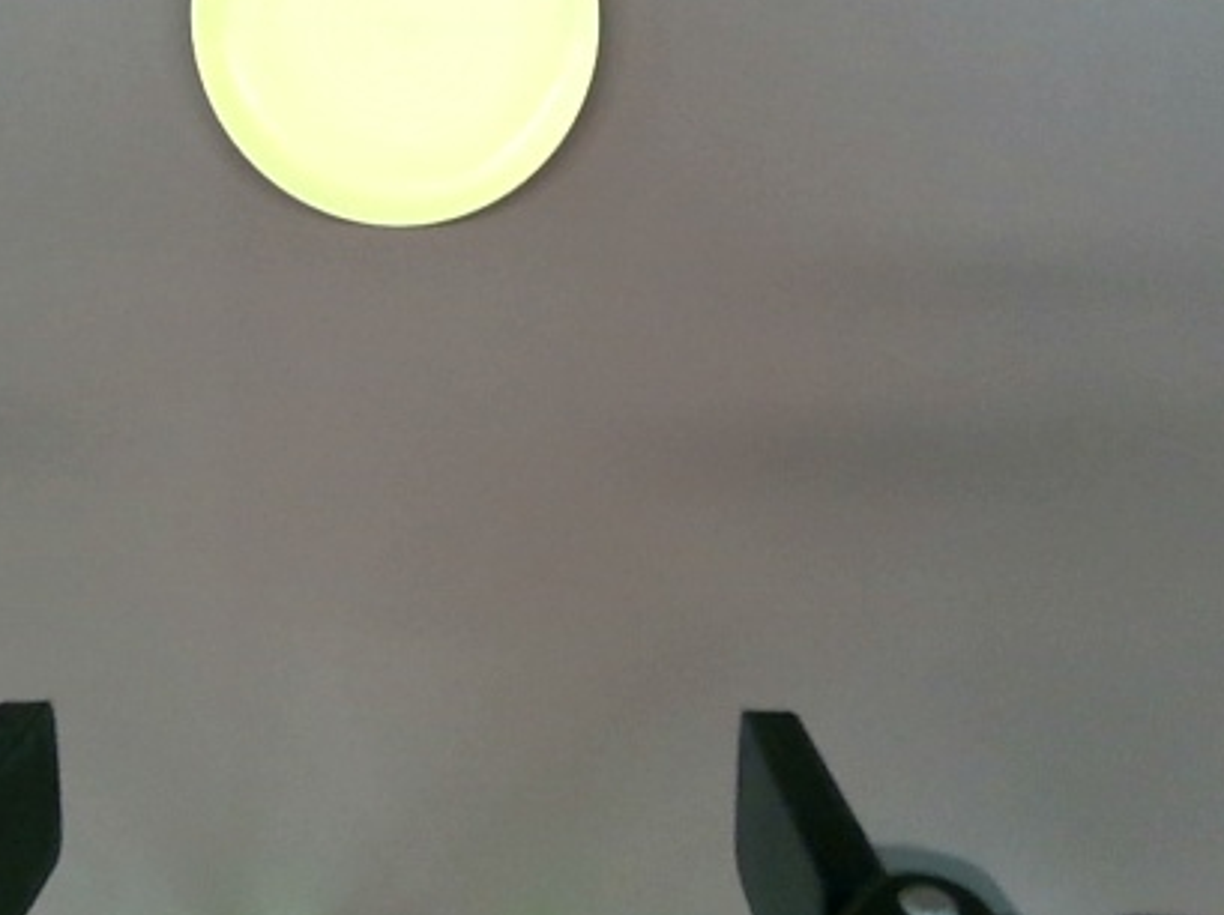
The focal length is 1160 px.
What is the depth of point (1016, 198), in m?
0.568
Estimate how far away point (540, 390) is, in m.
0.594
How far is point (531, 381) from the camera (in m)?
0.593
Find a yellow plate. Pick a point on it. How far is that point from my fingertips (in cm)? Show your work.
Where the fingertips would meet: pixel (410, 739), depth ≈ 16.4 cm
Yellow plate: pixel (393, 16), depth ≈ 54.0 cm
Forward = object depth - fingertip depth = 54.0 - 16.4 = 37.6 cm
Right of the fingertips ≈ -3.3 cm
Down from the fingertips ≈ -20.1 cm
Total distance = √(forward² + right² + down²) = √(37.6² + (-3.3)² + (-20.1)²) = 42.8 cm
